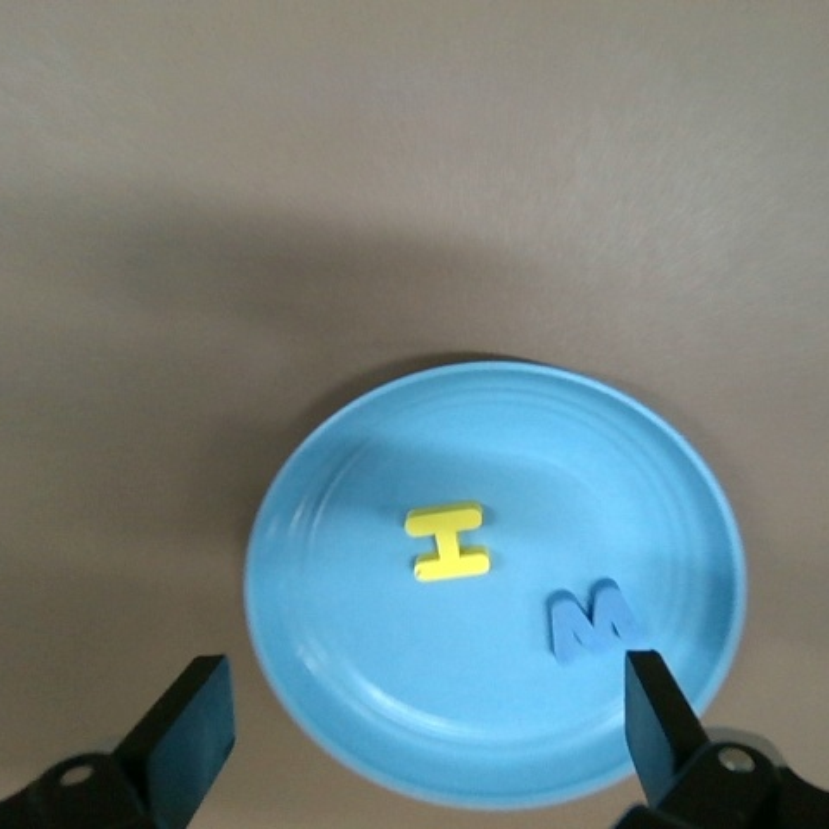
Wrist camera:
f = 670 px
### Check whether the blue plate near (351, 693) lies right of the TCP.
No.

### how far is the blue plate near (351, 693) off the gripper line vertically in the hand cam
Down 0.075 m.

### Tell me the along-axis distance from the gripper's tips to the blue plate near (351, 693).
0.120 m.

